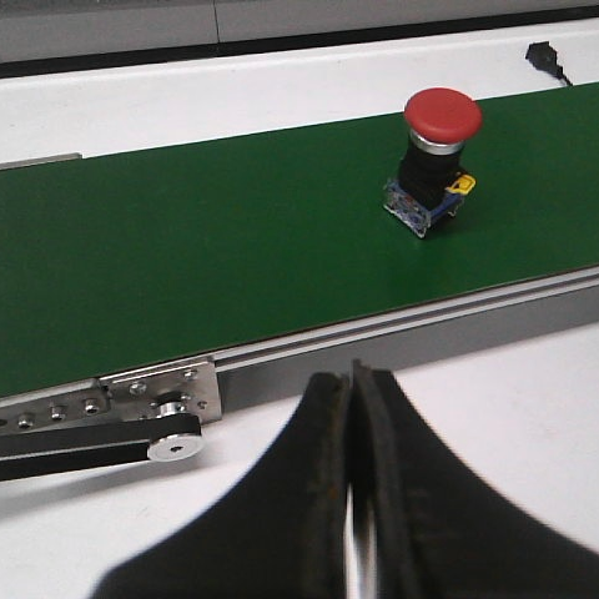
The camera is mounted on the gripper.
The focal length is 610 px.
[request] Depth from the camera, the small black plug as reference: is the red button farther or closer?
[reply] Closer
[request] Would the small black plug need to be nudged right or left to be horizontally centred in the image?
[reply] Left
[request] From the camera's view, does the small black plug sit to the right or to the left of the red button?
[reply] Right
